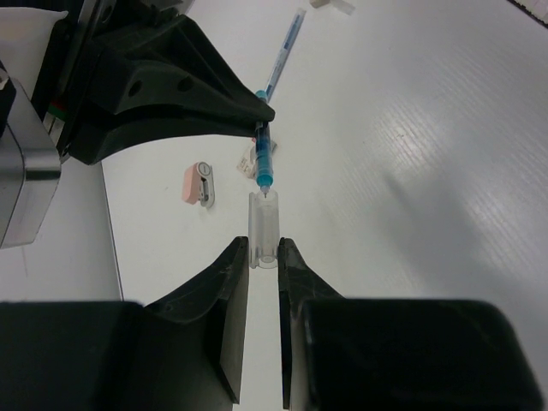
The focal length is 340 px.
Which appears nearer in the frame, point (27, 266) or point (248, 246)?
point (248, 246)

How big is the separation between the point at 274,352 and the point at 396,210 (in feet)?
0.69

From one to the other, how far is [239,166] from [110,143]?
298 millimetres

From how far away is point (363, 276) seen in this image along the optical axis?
1.048 feet

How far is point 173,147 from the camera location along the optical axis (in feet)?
1.92

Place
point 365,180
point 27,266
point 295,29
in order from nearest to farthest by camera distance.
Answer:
1. point 365,180
2. point 295,29
3. point 27,266

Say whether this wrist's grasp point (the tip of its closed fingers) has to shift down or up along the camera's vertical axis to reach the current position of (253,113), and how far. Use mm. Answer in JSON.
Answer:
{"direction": "up", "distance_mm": 75}

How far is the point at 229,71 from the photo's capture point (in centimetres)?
20.8

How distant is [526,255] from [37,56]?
0.992ft

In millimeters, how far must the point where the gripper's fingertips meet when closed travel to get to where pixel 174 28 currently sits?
123

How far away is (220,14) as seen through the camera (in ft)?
1.77

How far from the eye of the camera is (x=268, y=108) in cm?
21.9

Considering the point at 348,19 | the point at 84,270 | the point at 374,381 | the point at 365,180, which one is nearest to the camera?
the point at 374,381

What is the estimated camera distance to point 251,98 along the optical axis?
0.695 ft

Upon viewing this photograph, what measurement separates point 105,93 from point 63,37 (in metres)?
0.02

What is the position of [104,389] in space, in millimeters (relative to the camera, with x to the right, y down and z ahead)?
(-17, 18, 33)

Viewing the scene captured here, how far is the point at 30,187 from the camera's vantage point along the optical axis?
0.09 m

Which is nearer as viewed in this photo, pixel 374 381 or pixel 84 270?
pixel 374 381

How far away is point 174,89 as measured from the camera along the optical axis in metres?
0.15

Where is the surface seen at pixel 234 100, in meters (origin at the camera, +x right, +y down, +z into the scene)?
(-0.024, -0.063, 0.192)

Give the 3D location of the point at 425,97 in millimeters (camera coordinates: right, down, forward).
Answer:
(136, -102, 302)

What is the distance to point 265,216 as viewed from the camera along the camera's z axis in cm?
15.7

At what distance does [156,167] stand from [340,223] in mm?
407

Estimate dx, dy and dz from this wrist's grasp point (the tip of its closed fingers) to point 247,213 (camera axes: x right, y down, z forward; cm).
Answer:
(-3.2, -1.2, 28.9)

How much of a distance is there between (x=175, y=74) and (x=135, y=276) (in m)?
0.55

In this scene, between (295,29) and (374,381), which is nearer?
(374,381)

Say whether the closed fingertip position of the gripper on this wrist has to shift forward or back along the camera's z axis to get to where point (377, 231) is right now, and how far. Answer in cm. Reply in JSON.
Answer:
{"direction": "forward", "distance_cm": 16.7}
